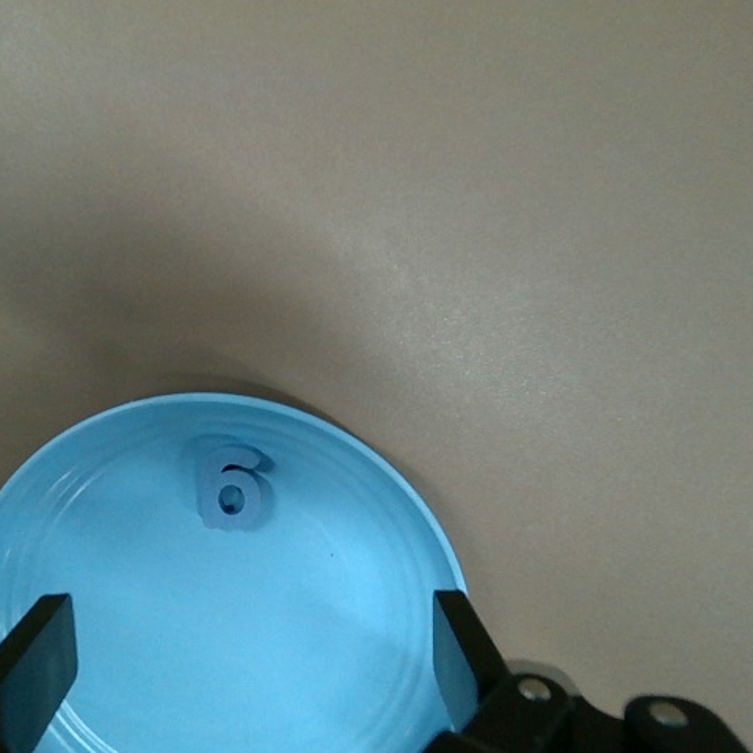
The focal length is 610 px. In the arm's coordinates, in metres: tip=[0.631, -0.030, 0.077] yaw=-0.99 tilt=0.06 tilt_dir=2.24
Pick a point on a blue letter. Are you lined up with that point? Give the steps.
Blue letter: at (231, 483)
Spot straight below the gripper: (277, 505)
Offset right in the picture: about -0.017 m
Offset up in the picture: about 0.011 m
Picture right, in the arm's axes = (cos(yaw), sin(yaw)) = (cos(-0.99), sin(-0.99)) = (0.549, -0.836)
Picture up, in the arm's axes = (-sin(yaw), cos(yaw)) = (0.836, 0.549)
Move = offset right * picture right + offset up * picture up = -0.017 * (0.549, -0.836) + 0.011 * (0.836, 0.549) = (0.000, 0.020) m
Goal = tip + move = (0.631, -0.030) + (0.000, 0.020) = (0.631, -0.010) m
Distance to move = sqrt(0.000^2 + 0.020^2) = 0.02000 m
Lined up (within 0.02 m)? 0.02000 >= 0.02, so no
